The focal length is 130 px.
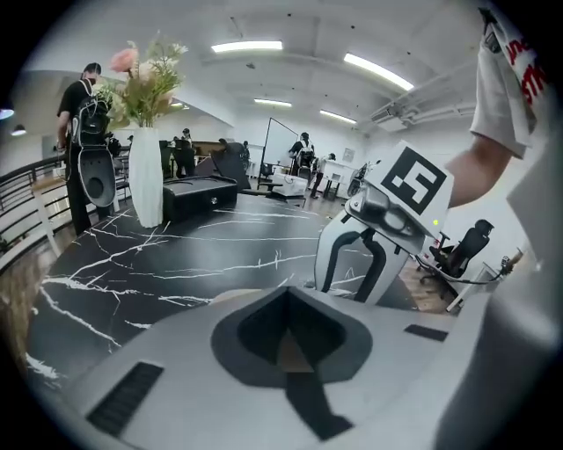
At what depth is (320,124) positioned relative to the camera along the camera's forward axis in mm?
4212

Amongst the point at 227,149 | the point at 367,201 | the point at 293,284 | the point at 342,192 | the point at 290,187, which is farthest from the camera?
the point at 342,192

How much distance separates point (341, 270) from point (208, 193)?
0.383 m

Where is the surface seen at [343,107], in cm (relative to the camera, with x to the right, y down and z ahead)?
(194.3, -380.2, 329.5)

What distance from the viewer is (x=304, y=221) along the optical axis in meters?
0.454

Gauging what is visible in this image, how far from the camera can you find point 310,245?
32.0cm

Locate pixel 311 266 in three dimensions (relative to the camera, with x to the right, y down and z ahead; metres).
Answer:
(0.054, 0.084, 0.249)

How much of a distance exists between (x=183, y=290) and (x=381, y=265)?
0.248 m

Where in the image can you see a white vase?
(145,177)

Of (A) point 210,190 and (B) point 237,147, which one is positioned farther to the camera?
(B) point 237,147

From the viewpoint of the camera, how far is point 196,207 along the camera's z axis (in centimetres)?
30.8

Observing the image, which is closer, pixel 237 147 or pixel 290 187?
pixel 237 147

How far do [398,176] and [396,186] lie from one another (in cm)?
1.1

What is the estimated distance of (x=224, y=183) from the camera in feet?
1.400

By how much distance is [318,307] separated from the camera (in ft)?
0.231

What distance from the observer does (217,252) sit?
225 millimetres

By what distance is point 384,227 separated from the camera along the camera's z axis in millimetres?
126

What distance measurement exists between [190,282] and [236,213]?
0.264 meters
